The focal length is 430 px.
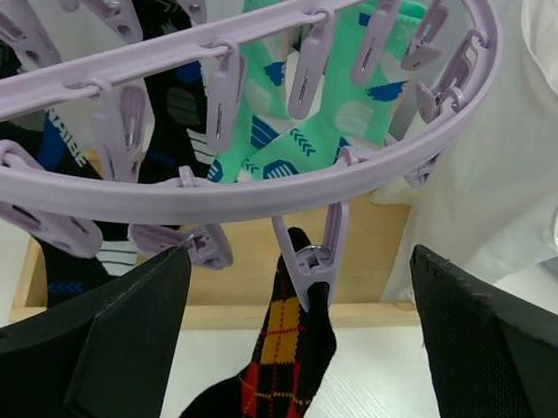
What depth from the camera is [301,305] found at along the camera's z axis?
203 millimetres

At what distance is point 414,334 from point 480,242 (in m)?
0.226

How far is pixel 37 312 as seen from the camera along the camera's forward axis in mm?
498

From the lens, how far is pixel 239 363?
1.751 feet

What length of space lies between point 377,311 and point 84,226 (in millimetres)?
419

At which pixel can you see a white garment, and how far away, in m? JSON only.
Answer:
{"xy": [509, 180], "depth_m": 0.355}

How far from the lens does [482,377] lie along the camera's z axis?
0.089 meters

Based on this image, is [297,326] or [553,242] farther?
[553,242]

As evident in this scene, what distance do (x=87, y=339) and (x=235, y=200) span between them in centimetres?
7.5

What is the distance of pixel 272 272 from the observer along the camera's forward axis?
0.591 metres

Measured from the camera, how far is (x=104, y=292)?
0.342 feet

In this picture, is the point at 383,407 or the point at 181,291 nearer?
the point at 181,291

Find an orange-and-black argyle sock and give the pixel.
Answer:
(277,379)

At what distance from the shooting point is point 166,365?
0.417ft

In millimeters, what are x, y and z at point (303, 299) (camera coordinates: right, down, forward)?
(11, 42, 201)

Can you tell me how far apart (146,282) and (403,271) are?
52.9 cm

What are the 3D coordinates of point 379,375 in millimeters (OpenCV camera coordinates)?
(126, 207, 538)

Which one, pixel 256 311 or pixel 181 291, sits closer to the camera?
pixel 181 291

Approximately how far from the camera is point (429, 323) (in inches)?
4.93
